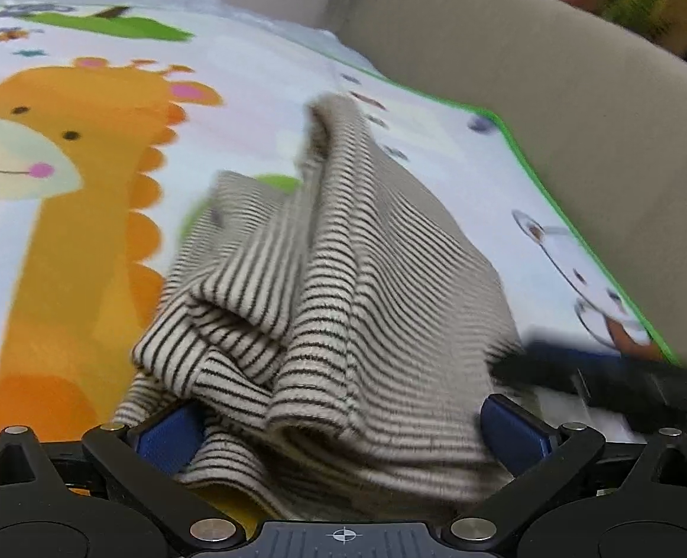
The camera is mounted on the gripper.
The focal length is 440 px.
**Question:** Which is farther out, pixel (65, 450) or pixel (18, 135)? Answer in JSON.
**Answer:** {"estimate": "pixel (18, 135)"}

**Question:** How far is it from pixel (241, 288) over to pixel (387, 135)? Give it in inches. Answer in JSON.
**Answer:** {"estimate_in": 18.4}

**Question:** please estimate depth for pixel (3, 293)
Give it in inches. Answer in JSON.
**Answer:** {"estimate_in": 6.1}

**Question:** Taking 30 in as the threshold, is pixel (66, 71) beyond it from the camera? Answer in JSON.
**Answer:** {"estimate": false}

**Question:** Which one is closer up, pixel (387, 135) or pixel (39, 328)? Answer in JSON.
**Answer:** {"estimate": "pixel (39, 328)"}

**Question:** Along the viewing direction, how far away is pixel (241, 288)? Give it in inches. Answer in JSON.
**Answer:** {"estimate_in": 4.6}

